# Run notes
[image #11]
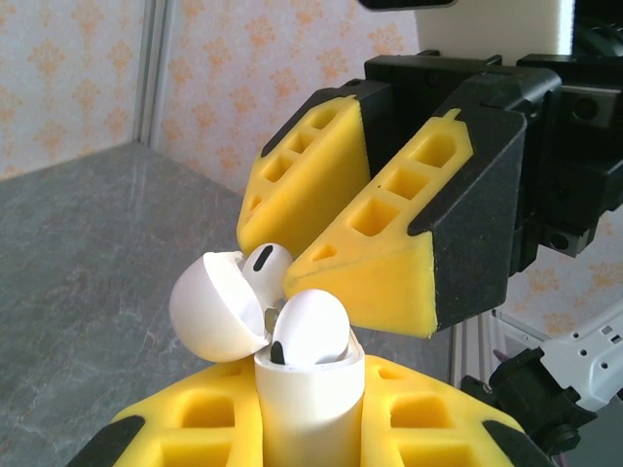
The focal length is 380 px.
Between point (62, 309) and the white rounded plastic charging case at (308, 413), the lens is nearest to the white rounded plastic charging case at (308, 413).
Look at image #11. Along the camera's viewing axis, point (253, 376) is 7.5 cm out.
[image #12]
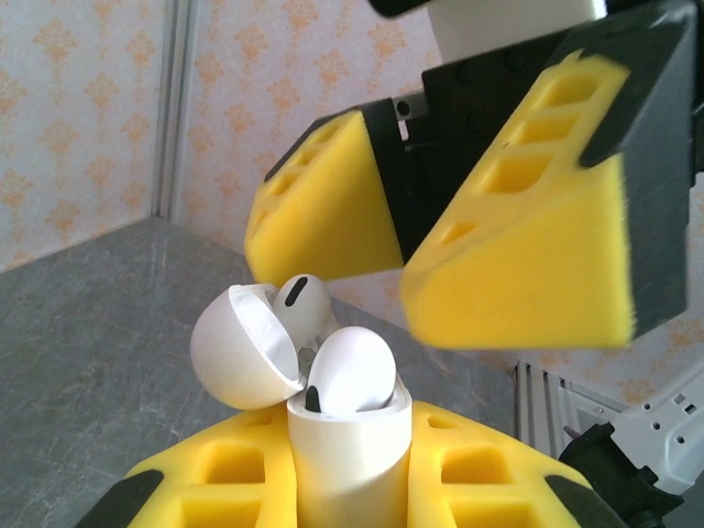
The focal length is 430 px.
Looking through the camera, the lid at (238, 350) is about 6.5 cm away.
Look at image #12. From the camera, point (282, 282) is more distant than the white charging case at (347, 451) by 5.9 cm.
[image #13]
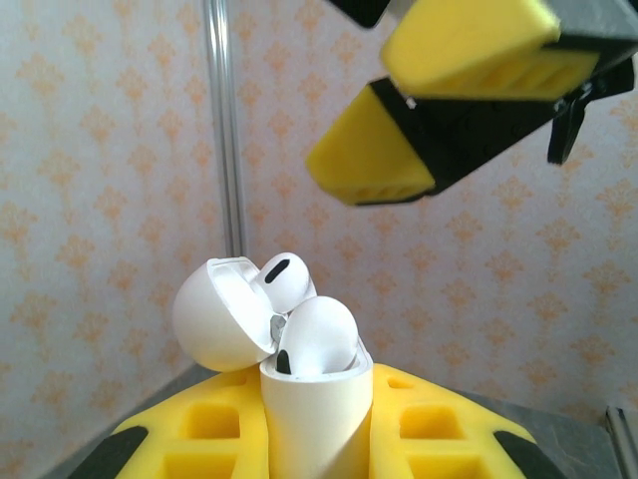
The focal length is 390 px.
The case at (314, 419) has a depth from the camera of 6.4 cm.
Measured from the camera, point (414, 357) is 77.4 cm away.
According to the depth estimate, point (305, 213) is 80.2 cm from the camera.
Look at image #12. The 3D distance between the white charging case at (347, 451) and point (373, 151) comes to 10.3 cm.
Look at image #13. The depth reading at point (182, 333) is 6.8 cm.
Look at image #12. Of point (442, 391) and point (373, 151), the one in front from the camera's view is point (373, 151).
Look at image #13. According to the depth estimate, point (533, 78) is 11.0 cm from the camera.
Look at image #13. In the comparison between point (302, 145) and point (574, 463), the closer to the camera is point (574, 463).
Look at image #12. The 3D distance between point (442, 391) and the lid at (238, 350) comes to 59.5 cm.
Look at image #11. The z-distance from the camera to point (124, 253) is 52.6 cm.
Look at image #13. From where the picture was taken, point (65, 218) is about 56.2 cm away.
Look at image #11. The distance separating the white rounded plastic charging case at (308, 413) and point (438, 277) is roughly 4.5 cm.
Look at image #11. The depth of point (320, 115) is 13.5 cm.
